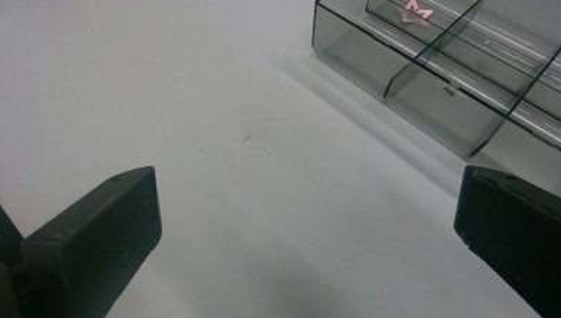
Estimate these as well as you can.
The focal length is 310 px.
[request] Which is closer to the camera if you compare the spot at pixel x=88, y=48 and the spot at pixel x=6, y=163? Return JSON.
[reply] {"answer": "spot at pixel x=6, y=163"}
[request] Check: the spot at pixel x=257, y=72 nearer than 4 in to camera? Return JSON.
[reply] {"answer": false}
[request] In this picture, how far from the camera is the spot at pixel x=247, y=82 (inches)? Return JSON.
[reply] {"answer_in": 8.3}
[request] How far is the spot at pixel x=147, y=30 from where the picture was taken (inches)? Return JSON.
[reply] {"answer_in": 9.2}
